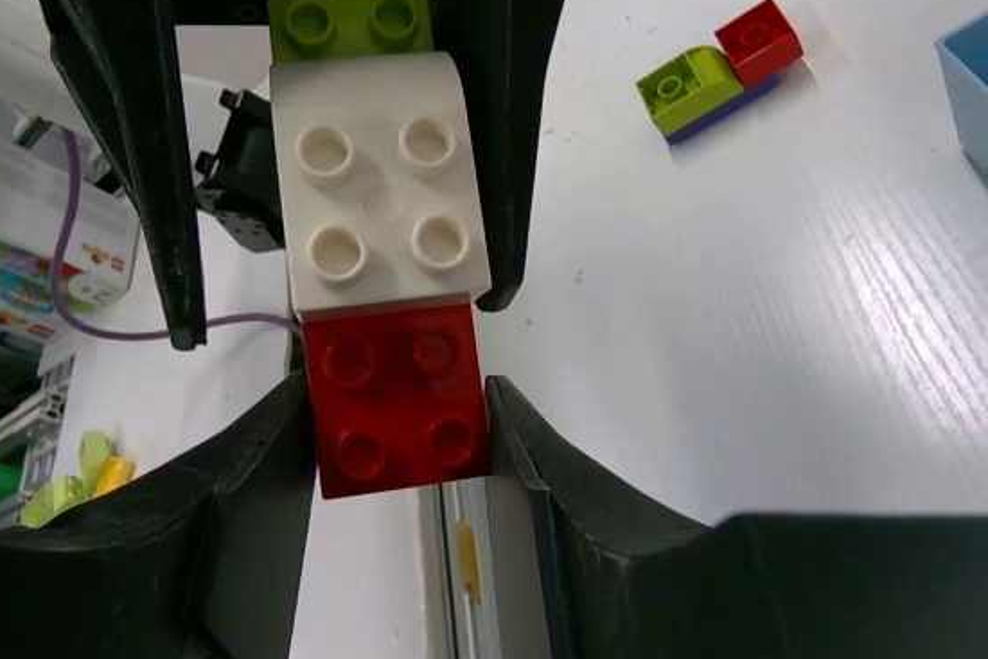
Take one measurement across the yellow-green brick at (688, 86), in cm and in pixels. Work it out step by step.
True size ≈ 3.6 cm
Opposite edges: (672, 59), (704, 113)
Size in the image = √((704 − 672)² + (113 − 59)²) = 63 px
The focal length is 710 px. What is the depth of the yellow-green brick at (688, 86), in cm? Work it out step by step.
Depth = focal length × true size ÷ size in the image = 710 × 3.6 ÷ 63 = 40.6 cm
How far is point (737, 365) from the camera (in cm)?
33.4
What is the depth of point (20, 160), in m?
0.73
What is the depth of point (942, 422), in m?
0.27
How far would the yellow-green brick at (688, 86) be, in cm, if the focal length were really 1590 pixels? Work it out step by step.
Depth = focal length × true size ÷ size in the image = 1590 × 3.6 ÷ 63 = 90.9 cm
